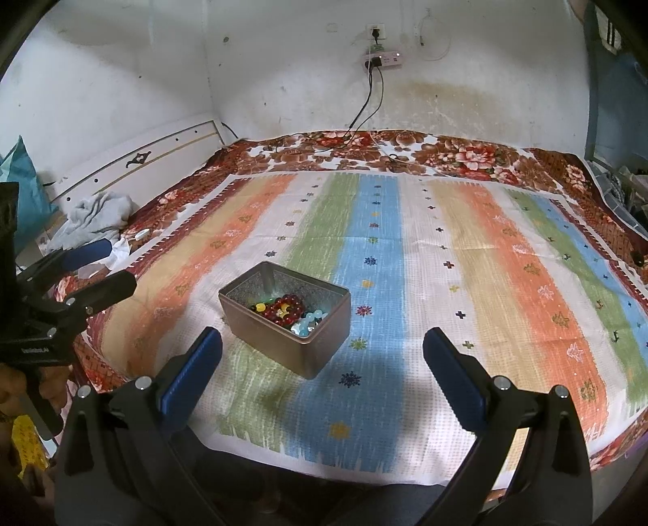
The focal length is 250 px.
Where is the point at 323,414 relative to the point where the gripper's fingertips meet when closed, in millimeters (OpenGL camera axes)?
(-2, -120, -92)

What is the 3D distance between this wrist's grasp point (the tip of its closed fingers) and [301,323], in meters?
0.20

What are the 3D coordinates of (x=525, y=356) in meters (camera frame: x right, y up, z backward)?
(0.261, -0.124, -0.227)

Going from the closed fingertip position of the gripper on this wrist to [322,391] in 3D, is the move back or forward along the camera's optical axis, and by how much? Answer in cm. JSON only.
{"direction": "forward", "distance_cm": 11.4}

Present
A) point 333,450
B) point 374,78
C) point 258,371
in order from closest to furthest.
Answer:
1. point 333,450
2. point 258,371
3. point 374,78

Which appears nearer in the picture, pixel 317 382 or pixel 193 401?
pixel 193 401

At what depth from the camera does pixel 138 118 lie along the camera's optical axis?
0.77 m

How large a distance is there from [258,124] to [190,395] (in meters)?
1.46

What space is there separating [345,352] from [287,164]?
0.88 metres

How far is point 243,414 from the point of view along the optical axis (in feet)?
0.76

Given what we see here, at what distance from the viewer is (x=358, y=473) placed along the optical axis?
17.8cm

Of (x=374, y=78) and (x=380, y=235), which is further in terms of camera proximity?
(x=374, y=78)

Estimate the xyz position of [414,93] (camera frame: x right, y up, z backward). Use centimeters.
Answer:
(42.0, 78.6, -91.1)

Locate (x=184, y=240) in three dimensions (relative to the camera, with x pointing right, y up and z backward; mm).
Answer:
(-354, 55, -559)

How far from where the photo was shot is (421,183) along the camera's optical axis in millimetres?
721

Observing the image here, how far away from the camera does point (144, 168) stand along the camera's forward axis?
2.750 feet

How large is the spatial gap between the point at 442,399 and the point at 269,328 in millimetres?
201

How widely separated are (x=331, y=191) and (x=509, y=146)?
90.3cm

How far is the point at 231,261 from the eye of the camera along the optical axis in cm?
46.2

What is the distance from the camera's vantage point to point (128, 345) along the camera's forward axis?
0.961 feet

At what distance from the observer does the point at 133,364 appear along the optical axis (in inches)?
10.56

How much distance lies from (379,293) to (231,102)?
1.42m

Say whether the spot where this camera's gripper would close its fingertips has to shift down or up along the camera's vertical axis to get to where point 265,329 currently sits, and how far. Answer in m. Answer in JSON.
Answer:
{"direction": "down", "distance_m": 0.036}

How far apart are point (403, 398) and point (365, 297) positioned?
17.1 centimetres

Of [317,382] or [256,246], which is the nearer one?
[317,382]

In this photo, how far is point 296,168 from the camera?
912 millimetres

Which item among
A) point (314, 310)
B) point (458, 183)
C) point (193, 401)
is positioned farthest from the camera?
point (458, 183)
